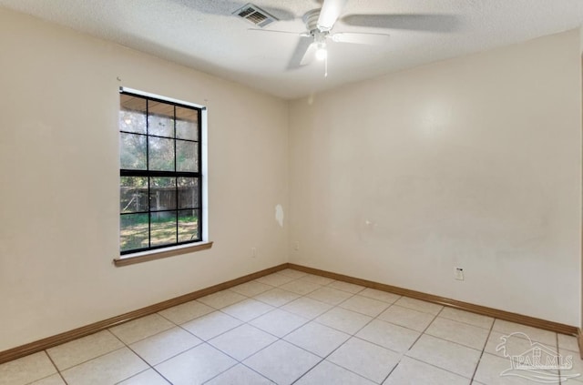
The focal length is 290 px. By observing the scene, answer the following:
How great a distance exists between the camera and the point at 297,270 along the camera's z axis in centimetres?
427

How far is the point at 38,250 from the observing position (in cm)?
221

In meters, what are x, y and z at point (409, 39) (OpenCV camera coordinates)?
(1.01, -1.31, 2.53)

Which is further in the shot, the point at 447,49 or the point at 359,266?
the point at 359,266

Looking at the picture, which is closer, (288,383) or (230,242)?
(288,383)

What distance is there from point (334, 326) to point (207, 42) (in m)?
2.73

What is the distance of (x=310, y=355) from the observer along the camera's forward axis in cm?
215

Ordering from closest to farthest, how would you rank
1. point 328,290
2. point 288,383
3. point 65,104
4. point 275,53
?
point 288,383 → point 65,104 → point 275,53 → point 328,290

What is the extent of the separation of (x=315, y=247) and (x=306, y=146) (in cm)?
142

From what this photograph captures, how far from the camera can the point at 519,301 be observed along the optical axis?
8.59 feet

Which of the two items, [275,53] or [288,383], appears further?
[275,53]

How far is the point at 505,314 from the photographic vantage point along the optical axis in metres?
2.67

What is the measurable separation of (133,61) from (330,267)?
3199 millimetres

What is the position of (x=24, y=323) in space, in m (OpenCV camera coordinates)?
(-1.94, 0.95, 2.14)

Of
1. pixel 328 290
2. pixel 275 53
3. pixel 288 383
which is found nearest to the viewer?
pixel 288 383

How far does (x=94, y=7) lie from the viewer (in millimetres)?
2062

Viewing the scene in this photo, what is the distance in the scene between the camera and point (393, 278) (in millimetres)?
3367

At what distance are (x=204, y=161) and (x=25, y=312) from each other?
1966 mm

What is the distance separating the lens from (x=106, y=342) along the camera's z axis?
7.57 feet

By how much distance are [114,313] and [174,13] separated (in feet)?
8.23

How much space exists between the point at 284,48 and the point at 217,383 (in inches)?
105

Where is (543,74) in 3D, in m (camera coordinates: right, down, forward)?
(2.14, -1.00, 2.50)

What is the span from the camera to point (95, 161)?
248 cm
